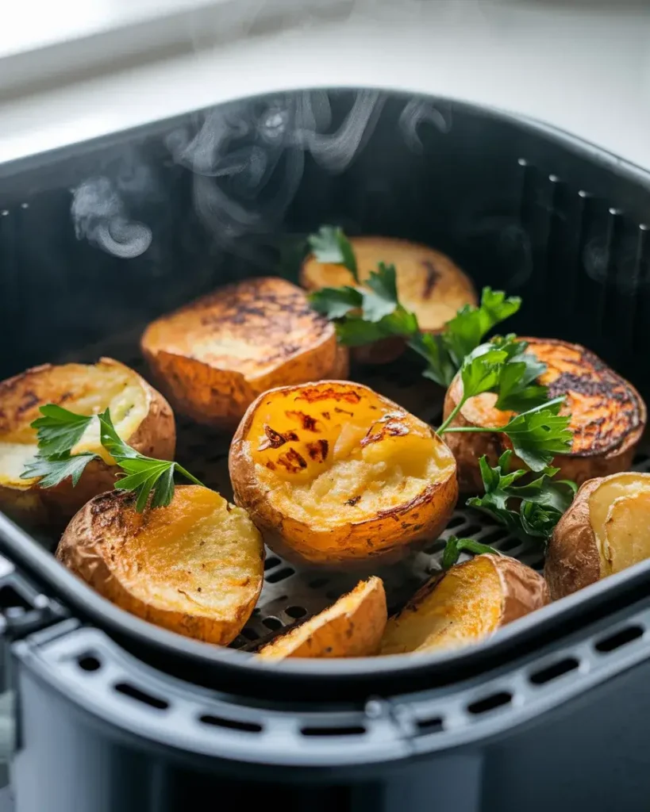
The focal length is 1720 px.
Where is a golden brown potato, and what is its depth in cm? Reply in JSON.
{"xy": [340, 473], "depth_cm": 50.1}
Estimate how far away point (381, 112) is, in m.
0.648
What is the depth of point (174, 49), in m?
0.750
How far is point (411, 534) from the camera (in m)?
0.487
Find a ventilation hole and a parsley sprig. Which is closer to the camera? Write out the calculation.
Ventilation hole: at (334, 731), depth ≈ 39.5 cm
Parsley sprig: at (74, 465), depth ≈ 50.3 cm
Comparison: 39.5 < 50.3
Answer: ventilation hole
